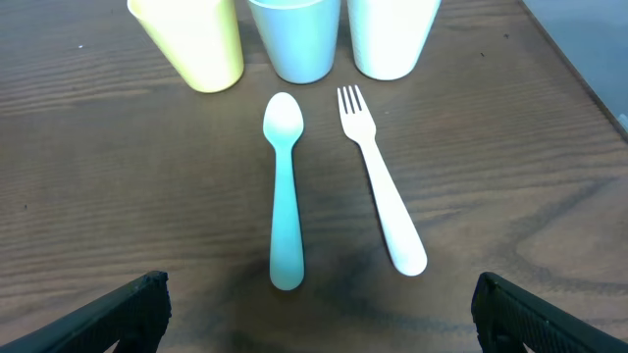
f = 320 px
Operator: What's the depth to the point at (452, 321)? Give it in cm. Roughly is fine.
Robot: ~19 cm
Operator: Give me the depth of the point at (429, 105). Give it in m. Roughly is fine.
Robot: ~0.27 m
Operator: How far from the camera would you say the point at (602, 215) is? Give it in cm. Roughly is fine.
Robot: ~21 cm
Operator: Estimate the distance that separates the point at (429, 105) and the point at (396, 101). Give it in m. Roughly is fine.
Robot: ~0.03 m
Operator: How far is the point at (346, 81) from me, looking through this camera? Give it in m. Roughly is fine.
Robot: ~0.29 m
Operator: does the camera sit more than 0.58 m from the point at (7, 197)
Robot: no
